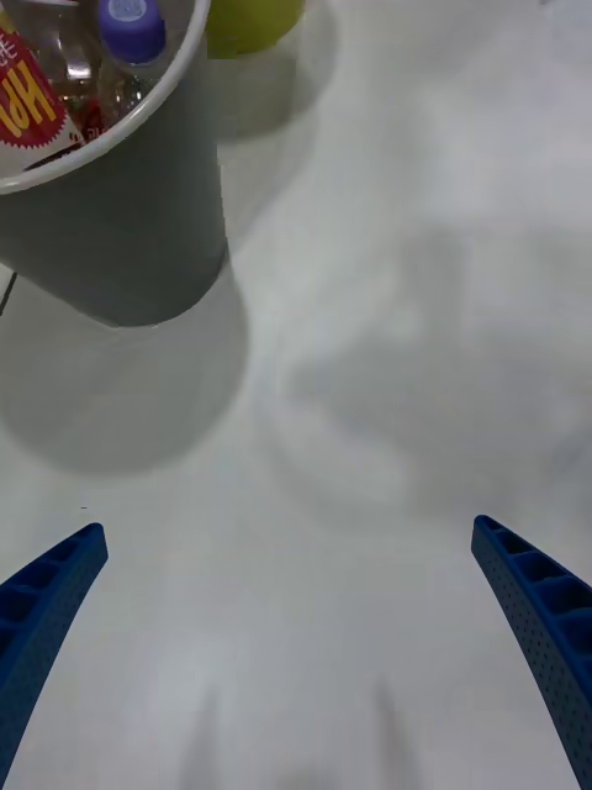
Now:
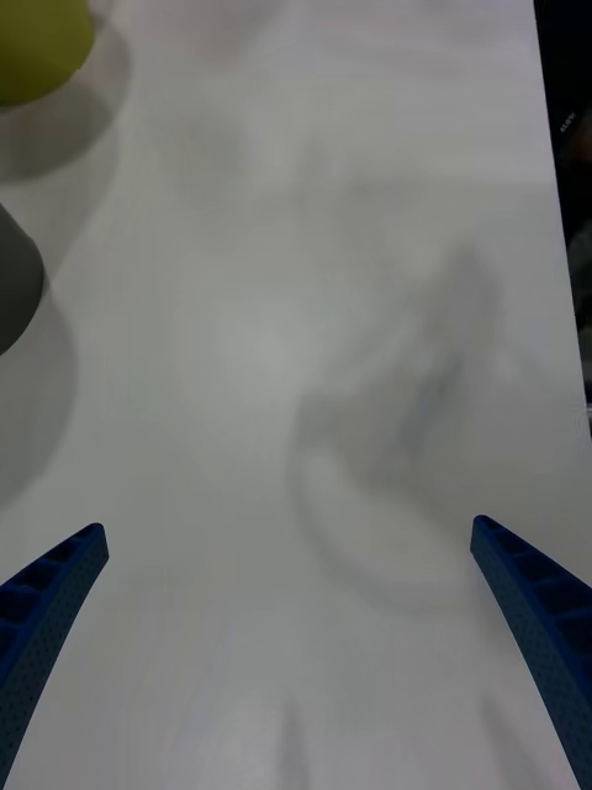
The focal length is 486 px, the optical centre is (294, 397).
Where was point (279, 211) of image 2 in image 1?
[463, 246]
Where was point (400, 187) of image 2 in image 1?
[578, 253]
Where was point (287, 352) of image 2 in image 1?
[449, 384]
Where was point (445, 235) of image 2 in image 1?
out of view
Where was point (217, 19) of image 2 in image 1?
[434, 23]
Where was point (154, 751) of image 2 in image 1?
[279, 698]
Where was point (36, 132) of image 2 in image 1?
[235, 92]
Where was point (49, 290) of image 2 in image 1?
[231, 263]
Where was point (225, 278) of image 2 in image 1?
[402, 297]
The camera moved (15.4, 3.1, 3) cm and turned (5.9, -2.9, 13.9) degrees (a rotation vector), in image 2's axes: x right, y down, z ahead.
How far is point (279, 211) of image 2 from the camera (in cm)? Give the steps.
In image 1: (463, 246)
Lens distortion: small
Corrected for the turn = (463, 246) rotated by (-5.9, 2.9, -13.9) degrees = (450, 259)
Disparity in x = 450 - 279 = 171 px
Pixels from centre = 450 - 294 = 156 px
Depth = (focal length * move right - pixels from centre * move ahead) / disparity = (486 * 15.4 - 156 * 3) / 171 = (7484.4 - 468) / 171 = 7016.4 / 171 = 41.0 cm
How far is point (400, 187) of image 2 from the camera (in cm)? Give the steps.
In image 1: (578, 253)
Lens distortion: small
Corrected for the turn = (578, 253) rotated by (-5.9, 2.9, -13.9) degrees = (565, 236)
Disparity in x = 565 - 400 = 165 px
Pixels from centre = 565 - 294 = 271 px
Depth = (focal length * move right - pixels from centre * move ahead) / disparity = (486 * 15.4 - 271 * 3) / 165 = (7484.4 - 813) / 165 = 6671.4 / 165 = 40.4 cm
